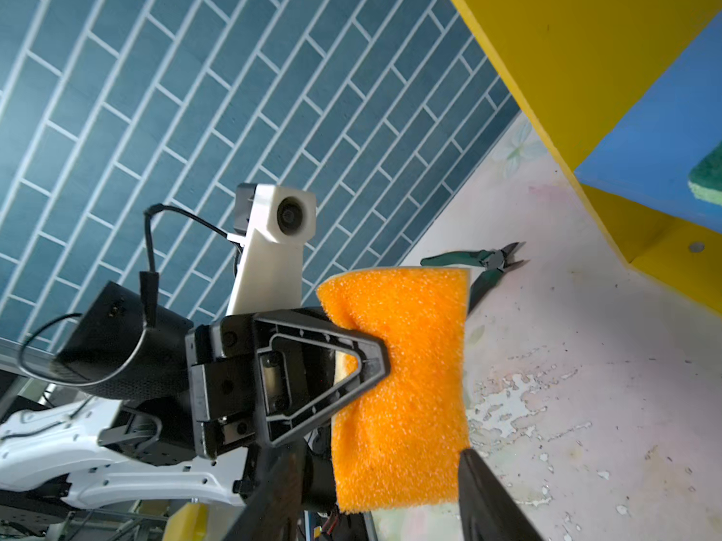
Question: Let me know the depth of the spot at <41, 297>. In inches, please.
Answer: 21.9 in

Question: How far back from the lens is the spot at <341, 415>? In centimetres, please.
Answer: 13.9 cm

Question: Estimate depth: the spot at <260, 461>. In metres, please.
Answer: 0.329 m

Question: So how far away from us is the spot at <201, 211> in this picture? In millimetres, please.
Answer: 561 mm

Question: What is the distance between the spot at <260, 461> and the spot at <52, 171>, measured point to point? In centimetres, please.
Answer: 48.5 cm

